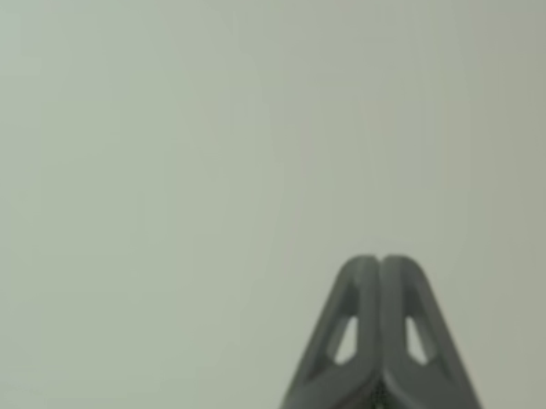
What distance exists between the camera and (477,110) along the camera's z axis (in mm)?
709

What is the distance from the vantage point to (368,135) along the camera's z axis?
73.4 centimetres

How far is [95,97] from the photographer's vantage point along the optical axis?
2.467 feet

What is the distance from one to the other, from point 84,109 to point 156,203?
0.410ft

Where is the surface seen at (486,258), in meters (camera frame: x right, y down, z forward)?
(0.254, 0.064, 0.781)

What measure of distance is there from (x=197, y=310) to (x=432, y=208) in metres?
0.317

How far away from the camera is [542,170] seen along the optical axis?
0.727 metres

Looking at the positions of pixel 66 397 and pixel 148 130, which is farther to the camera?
pixel 66 397

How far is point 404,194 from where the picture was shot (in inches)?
29.87

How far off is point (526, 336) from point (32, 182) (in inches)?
24.38

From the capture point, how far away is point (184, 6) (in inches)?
27.63

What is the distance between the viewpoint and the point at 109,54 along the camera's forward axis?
0.731 m

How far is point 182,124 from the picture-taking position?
0.755 m

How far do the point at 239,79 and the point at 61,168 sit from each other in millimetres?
226

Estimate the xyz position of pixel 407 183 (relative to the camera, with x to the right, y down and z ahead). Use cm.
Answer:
(15.1, -2.4, 75.3)

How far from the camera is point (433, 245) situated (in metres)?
0.780

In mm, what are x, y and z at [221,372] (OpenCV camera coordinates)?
(-68, 220, 891)

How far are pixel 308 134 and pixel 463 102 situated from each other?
17.2 cm

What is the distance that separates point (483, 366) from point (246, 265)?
33.4cm
